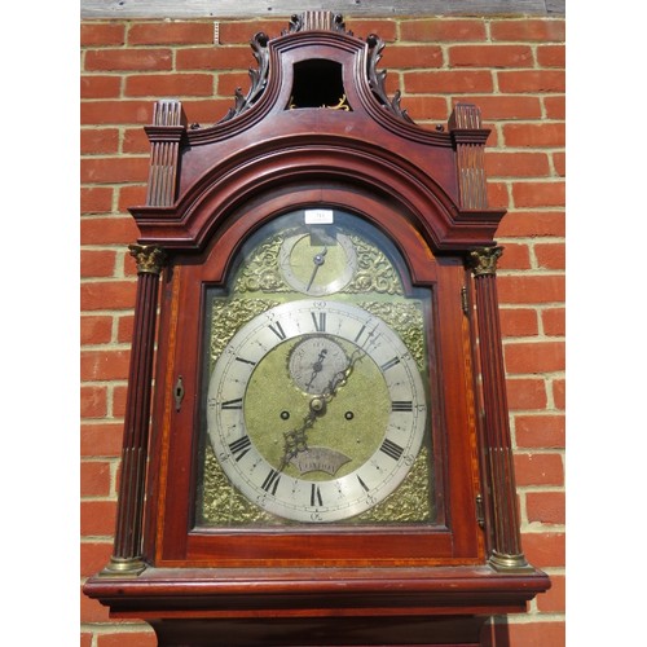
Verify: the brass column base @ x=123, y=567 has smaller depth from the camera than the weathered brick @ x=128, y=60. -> yes
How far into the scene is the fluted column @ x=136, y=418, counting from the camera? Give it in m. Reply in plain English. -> Around 1.25 m.
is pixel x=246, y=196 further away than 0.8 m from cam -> yes
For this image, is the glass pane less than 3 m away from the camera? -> yes
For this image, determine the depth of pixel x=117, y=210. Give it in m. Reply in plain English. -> Looks like 1.66 m.
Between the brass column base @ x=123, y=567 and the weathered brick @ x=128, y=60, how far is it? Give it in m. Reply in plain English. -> 1.05 m
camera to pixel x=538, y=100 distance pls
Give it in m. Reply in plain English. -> Looks like 1.71 m.
